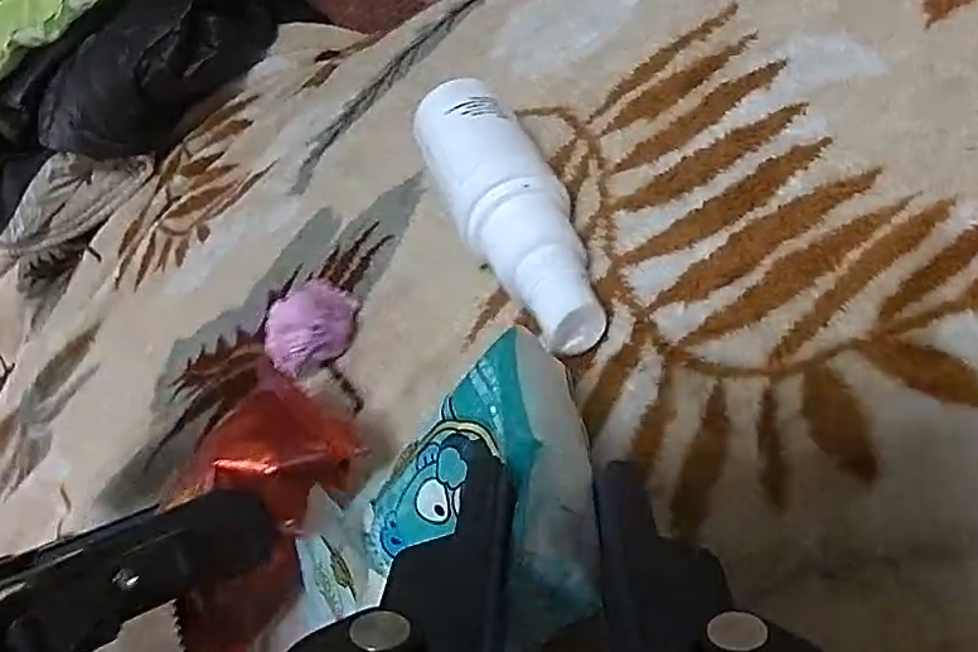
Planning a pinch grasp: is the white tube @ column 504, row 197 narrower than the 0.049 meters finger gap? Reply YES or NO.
YES
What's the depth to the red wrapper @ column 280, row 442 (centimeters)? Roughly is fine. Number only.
18
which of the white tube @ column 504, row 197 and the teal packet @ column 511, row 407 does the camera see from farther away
white tube
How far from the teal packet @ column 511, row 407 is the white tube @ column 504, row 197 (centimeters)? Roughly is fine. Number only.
7
